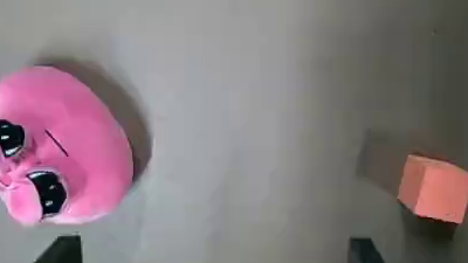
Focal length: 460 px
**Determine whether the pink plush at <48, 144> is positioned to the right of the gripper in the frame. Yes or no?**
No

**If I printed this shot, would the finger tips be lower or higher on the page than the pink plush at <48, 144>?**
Lower

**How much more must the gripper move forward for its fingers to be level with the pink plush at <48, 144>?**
29.8 cm

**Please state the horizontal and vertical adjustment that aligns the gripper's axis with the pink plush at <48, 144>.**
Left: 19.3 cm, then down: 3.5 cm

